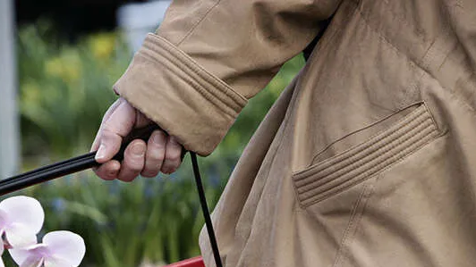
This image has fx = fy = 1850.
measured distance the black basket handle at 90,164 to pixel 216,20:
23 cm
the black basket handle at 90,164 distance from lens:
227 cm
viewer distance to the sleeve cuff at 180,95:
224 cm
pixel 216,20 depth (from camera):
223 cm
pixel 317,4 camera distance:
224 cm
